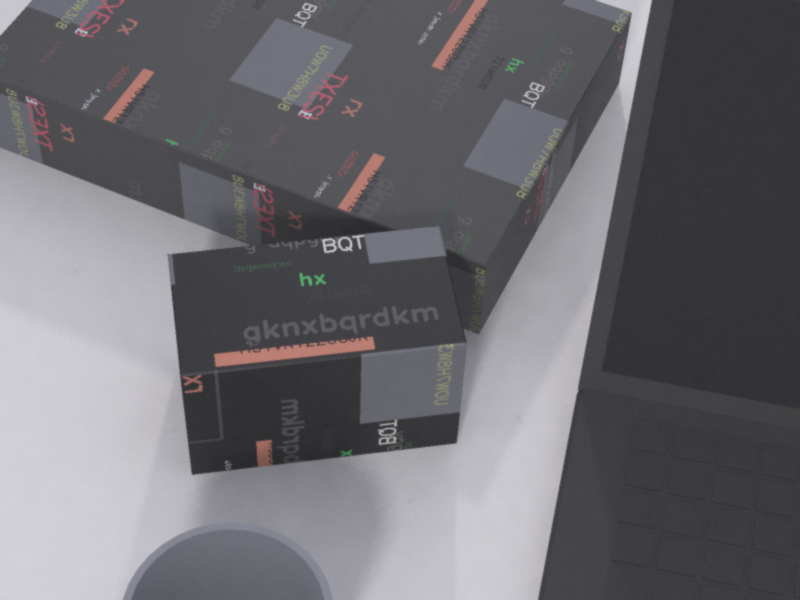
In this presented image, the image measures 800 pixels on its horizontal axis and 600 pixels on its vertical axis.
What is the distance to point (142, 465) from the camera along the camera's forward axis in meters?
0.763

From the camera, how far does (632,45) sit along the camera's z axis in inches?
36.82

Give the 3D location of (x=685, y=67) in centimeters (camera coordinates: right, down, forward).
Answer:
(11.9, -9.7, 72.5)

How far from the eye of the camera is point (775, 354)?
0.760 metres

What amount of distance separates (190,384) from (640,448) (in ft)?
0.655

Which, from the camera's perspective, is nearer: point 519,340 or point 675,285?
point 675,285

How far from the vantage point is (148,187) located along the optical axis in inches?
33.17

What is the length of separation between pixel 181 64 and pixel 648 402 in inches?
10.90

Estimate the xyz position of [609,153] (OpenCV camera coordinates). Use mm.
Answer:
(107, -74, 886)

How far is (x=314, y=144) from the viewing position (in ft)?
2.668

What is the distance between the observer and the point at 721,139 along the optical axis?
733 mm

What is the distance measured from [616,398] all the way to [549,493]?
54 millimetres

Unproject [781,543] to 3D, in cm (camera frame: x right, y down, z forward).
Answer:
(16.1, 10.2, 73.3)

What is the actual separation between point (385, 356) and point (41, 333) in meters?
0.184

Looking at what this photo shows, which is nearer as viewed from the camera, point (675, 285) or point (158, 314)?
point (675, 285)

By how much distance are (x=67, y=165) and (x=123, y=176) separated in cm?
3.4

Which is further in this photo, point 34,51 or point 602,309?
point 34,51

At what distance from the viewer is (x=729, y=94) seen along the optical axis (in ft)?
2.382

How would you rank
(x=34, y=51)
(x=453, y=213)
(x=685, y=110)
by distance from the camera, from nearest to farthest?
(x=685, y=110) < (x=453, y=213) < (x=34, y=51)

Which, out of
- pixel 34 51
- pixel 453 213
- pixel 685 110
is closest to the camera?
pixel 685 110

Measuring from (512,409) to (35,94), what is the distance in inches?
10.68

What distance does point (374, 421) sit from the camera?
749 millimetres

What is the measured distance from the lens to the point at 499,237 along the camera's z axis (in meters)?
0.782
